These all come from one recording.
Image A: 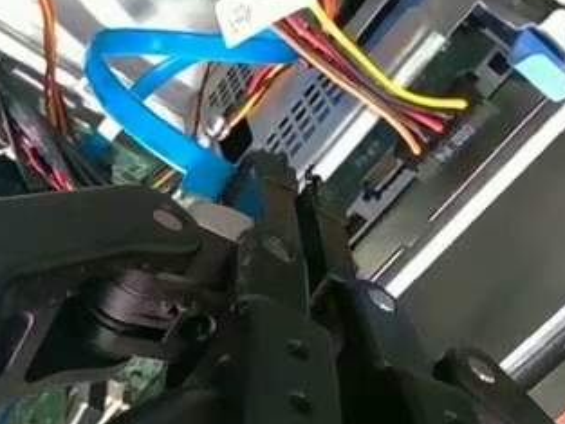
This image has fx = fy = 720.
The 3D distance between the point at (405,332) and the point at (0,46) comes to 24.0 centimetres.
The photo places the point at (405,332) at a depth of 12.0 centimetres.
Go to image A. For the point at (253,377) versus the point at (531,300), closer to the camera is the point at (253,377).
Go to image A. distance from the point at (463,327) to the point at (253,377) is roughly 17.9 centimetres
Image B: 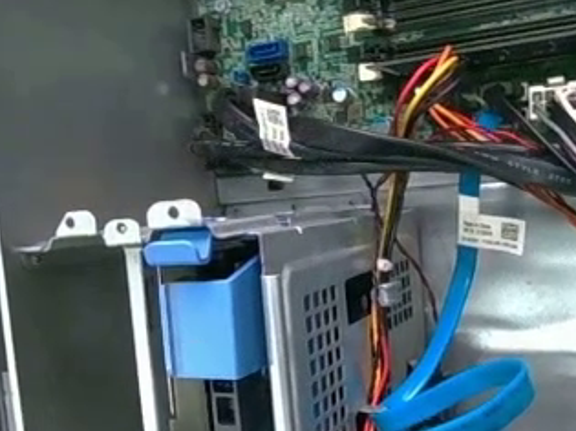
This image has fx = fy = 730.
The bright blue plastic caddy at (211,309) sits 18.9 centimetres from the camera.
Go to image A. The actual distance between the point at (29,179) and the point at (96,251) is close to 18.6 centimetres.
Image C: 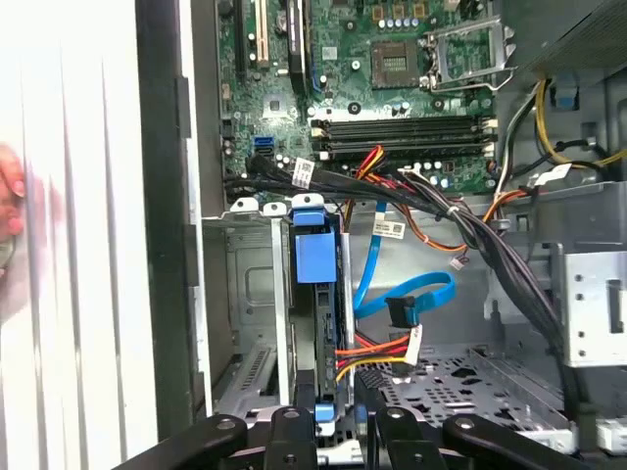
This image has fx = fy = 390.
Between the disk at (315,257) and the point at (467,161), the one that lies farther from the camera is the point at (467,161).
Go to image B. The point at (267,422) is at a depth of 20.0 centimetres.
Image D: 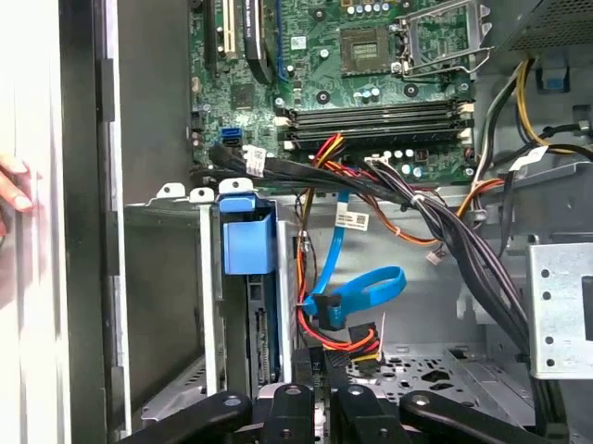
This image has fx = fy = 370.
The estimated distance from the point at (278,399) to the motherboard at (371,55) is 29.6 centimetres.
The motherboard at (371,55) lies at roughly 31.6 centimetres from the camera.
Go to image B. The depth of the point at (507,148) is 23.7 centimetres.
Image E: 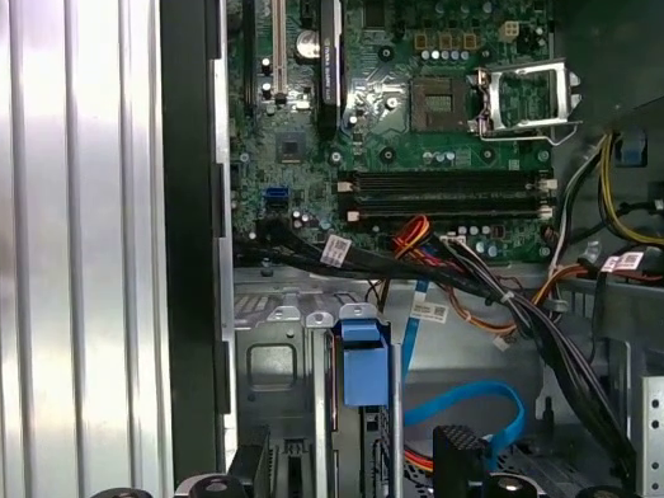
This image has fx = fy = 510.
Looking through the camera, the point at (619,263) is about 30.7 centimetres away.
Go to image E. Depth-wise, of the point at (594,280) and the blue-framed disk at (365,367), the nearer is the blue-framed disk at (365,367).
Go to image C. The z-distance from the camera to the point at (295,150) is 34.8 centimetres.
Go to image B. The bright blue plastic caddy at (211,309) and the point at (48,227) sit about 7.9 centimetres from each other.
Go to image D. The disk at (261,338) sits 18.6 centimetres from the camera.
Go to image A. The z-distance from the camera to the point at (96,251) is 9.4 centimetres.
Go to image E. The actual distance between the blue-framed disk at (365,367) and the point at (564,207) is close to 23.5 centimetres.
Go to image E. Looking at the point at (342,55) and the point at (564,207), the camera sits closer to the point at (342,55).
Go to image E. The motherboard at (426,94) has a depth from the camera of 37.2 centimetres.
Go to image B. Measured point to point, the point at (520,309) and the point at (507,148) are 9.6 centimetres apart.
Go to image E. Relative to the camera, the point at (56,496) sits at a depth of 37.5 centimetres.
